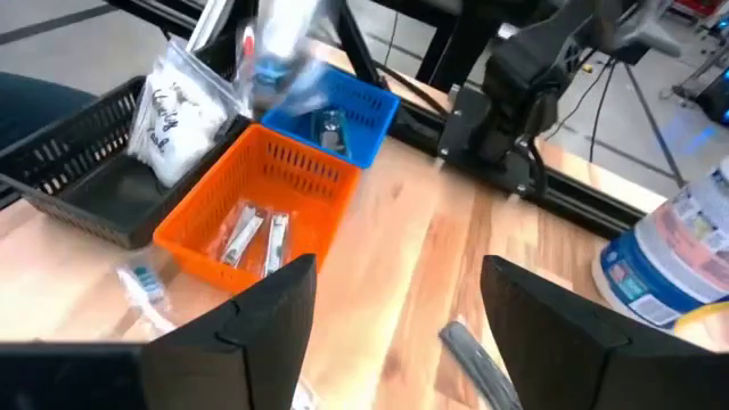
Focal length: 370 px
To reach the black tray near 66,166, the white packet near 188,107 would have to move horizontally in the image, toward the left.
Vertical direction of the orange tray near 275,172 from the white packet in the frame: down
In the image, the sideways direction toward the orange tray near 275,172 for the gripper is left.
